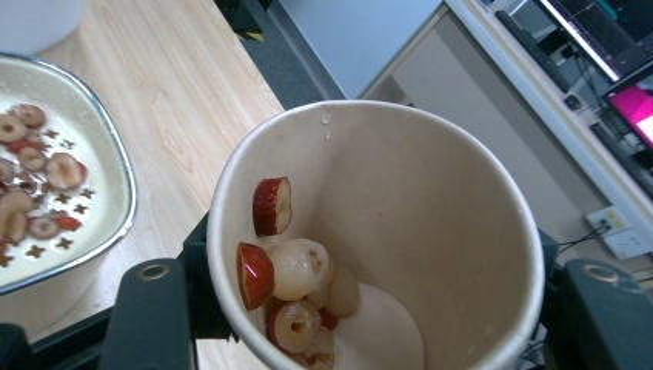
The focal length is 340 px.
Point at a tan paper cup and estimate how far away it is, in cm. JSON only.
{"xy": [408, 202], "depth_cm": 12.1}
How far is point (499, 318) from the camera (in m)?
0.07
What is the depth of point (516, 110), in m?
1.19
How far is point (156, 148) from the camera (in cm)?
36.2
